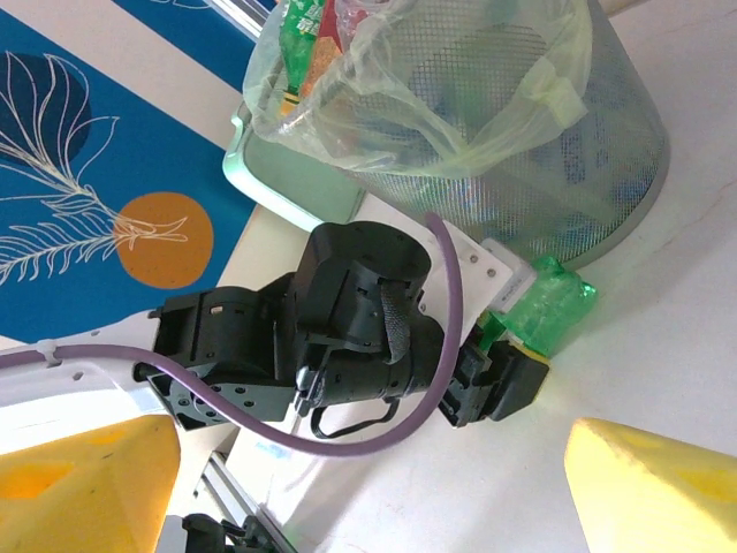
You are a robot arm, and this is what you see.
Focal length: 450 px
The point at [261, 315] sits 0.282 m from the camera.
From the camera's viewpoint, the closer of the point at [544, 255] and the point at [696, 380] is the point at [696, 380].
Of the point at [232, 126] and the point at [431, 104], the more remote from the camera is the point at [232, 126].
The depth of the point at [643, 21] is 0.486 m.
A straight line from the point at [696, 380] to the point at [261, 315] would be 0.292 m long.
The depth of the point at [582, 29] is 0.276 m.
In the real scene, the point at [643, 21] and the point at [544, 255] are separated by 0.310 m, point to point.
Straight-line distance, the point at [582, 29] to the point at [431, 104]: 0.111 m.
